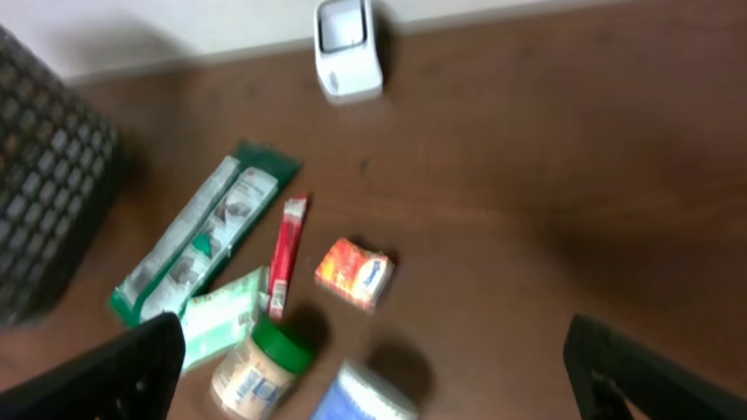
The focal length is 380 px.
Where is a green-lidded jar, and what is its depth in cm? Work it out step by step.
Position in the image: (271, 359)
Endpoints: (233, 351), (282, 392)
Apparent size = sqrt((282 - 233)**2 + (392 - 351)**2) = 64 px
True size ~ 6.2 cm
Depth = focal length * true size / apparent size = 380 * 6.2 / 64 = 36.8 cm
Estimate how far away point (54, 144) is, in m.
0.538
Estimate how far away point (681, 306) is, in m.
0.325
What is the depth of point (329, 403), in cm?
31.2
